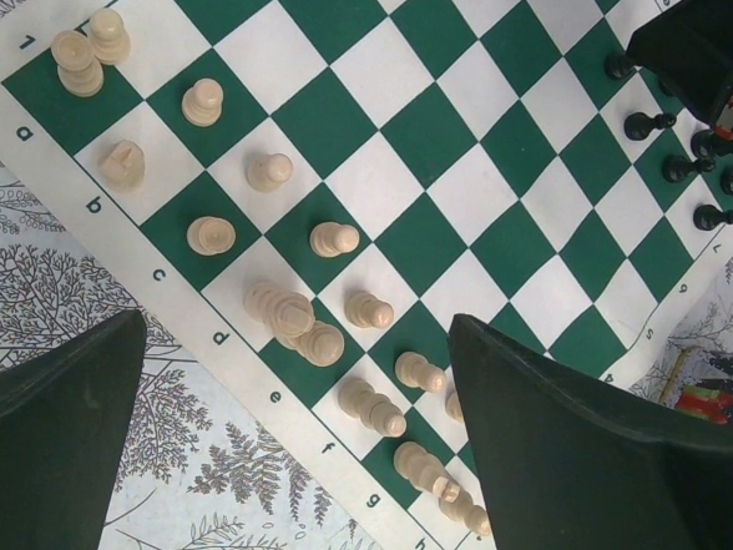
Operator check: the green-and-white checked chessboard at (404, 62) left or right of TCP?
right
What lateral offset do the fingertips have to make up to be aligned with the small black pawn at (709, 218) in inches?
right: 9 inches
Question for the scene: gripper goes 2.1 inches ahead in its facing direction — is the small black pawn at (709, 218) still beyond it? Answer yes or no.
yes
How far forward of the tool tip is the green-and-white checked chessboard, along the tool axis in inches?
roughly 6 inches
